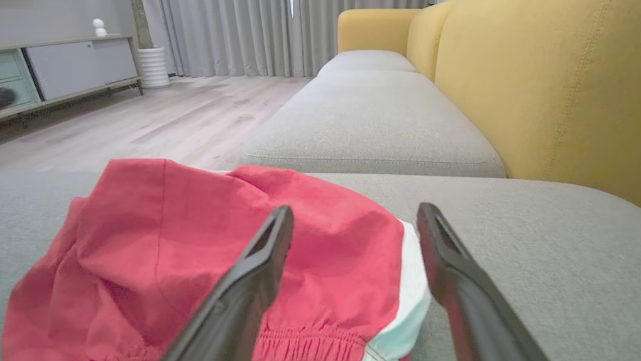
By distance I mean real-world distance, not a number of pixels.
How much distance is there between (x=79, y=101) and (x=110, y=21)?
79.3 cm

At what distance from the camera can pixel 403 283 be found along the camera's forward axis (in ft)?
0.585

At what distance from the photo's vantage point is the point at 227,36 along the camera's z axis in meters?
3.588

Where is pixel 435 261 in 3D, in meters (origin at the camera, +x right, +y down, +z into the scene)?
(0.031, 0.022, 0.080)

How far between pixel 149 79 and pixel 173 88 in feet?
0.761

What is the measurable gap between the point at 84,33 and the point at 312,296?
11.140ft

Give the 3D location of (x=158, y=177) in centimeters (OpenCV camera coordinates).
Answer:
(-10.7, -0.2, 21.6)

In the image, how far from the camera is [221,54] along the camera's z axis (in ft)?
12.102

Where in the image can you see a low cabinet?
[42, 73]

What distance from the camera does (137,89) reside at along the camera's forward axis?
3156 mm

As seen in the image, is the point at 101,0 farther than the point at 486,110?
Yes

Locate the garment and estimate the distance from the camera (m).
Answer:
[155,252], 0.195 m

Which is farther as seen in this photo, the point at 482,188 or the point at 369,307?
the point at 482,188

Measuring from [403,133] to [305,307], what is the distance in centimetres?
52.3

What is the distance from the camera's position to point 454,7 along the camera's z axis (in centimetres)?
132.5

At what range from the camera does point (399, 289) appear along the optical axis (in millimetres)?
176

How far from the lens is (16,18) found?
215.7 cm

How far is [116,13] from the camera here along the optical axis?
2979 mm
